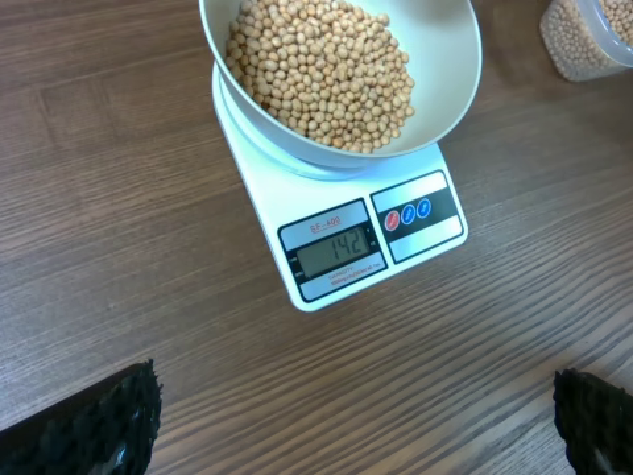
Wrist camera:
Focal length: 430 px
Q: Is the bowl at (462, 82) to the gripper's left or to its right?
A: Right for the bowl at (462, 82).
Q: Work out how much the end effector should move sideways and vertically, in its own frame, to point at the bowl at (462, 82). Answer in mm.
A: Move the gripper 60 millimeters right and 42 millimeters up.
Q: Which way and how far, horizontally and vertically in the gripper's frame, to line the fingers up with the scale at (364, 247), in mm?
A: Move 2 millimeters left and 70 millimeters down.
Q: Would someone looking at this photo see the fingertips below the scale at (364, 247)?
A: Yes.
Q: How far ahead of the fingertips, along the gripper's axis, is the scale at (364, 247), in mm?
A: That'd be 205 millimeters.
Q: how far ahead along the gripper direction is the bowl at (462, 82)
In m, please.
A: Roughly 0.217 meters.
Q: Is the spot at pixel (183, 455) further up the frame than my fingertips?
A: No.
